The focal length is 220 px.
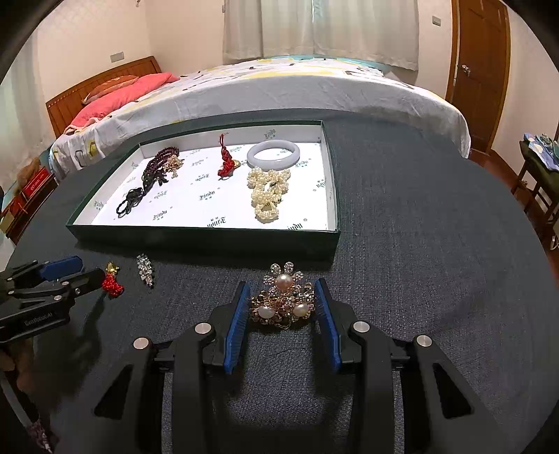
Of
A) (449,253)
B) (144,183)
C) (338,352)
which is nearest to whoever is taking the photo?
(338,352)

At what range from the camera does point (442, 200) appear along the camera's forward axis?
20.3 centimetres

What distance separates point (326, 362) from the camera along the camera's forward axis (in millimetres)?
113

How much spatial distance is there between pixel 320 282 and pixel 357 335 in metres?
0.046

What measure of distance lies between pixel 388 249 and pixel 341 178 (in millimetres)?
106

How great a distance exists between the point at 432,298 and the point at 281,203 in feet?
0.527

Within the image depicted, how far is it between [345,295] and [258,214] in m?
0.104

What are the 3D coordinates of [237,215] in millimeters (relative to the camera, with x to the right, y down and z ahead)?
(-42, -18, 201)

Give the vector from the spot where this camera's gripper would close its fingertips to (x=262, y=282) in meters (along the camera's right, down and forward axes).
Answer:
(-0.016, -0.001, 0.026)

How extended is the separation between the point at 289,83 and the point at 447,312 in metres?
0.540

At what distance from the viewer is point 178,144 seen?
0.309 metres

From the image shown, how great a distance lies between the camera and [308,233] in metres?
0.137

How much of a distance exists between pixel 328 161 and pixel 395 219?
0.300ft

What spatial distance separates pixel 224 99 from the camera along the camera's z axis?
18.88 inches

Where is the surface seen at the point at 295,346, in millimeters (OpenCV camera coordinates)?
(9, 71, 122)

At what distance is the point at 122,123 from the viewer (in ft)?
1.828

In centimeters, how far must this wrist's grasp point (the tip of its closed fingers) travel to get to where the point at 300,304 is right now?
1.4

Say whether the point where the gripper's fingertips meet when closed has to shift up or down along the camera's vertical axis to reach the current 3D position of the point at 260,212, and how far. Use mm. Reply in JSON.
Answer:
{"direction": "up", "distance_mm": 56}

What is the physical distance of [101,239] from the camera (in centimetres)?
17.7

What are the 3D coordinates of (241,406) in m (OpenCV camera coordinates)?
(-0.025, 0.104, 0.096)

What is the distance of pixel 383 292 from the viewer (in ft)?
0.459

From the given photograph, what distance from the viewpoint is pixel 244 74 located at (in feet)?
1.986

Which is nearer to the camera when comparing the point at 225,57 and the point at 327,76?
the point at 327,76

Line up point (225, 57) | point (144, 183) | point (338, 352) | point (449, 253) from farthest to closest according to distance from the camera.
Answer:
point (225, 57) > point (144, 183) > point (449, 253) > point (338, 352)

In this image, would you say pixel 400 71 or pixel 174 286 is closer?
pixel 174 286

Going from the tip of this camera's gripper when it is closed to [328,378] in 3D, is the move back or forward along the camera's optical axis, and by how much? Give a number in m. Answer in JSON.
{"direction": "back", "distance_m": 0.024}

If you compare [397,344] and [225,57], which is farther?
[225,57]
